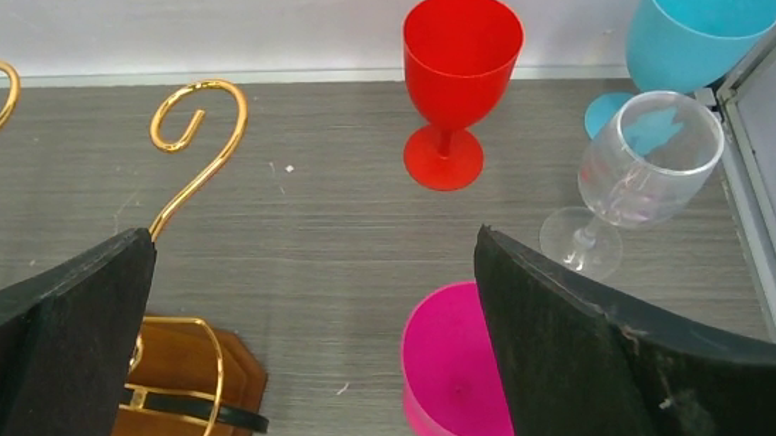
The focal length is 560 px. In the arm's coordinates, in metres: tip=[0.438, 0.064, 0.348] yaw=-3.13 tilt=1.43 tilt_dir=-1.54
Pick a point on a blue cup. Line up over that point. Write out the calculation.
Blue cup: at (705, 9)
Spot straight below the gripper: (361, 423)
Offset right in the image ~ 0.273 m
Offset up in the image ~ 0.260 m
Image right, in the arm's axes = (cos(yaw), sin(yaw)) = (cos(-3.13), sin(-3.13)) = (-1.000, -0.012)
Image up, in the arm's axes = (-sin(yaw), cos(yaw)) = (0.012, -1.000)
Move = offset right * image right + offset up * image up = 0.273 * (-1.000, -0.012) + 0.260 * (0.012, -1.000) = (-0.270, -0.263) m
New position = tip + move = (0.438, 0.064) + (-0.270, -0.263) = (0.168, -0.199) m
Length of the move = sqrt((-0.270)**2 + (-0.263)**2) = 0.377 m
Lined up before moving (within 0.02 m)? 0.377 >= 0.02, so no
